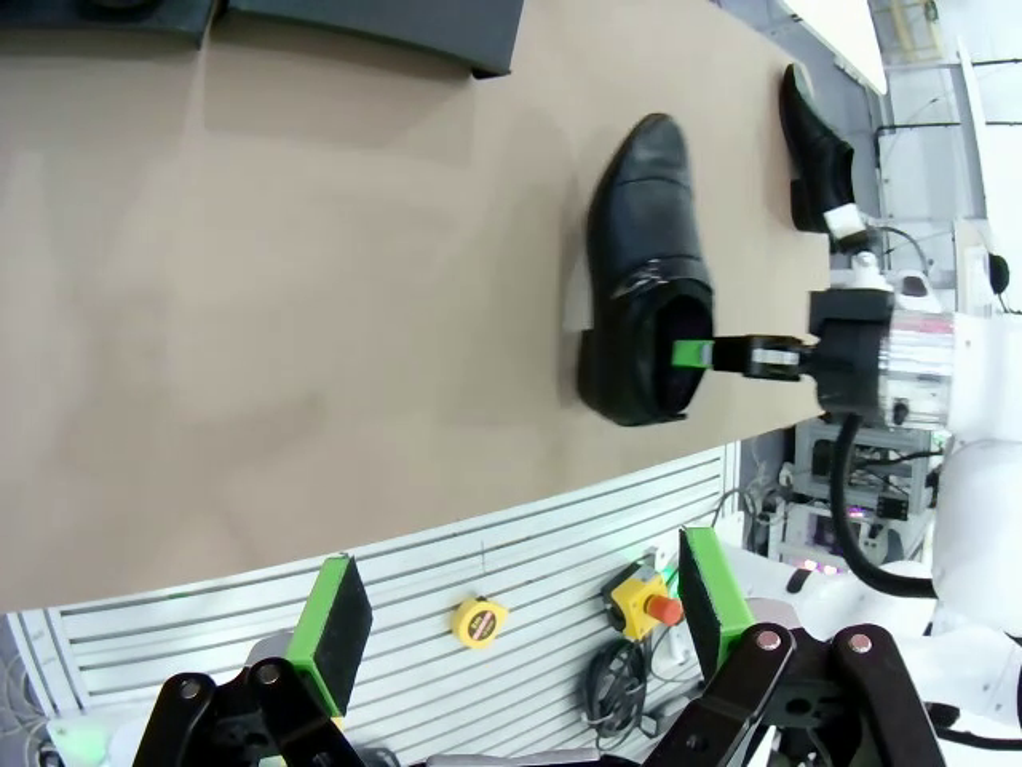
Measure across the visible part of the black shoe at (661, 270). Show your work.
Physical size ~ 9.8 cm
Opposite edges: (590, 266), (708, 273)
Apparent size = sqrt((708 - 590)**2 + (273 - 266)**2) = 118 px
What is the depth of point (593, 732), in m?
0.816
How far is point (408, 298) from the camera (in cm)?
43.0
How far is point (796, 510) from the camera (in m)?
2.595
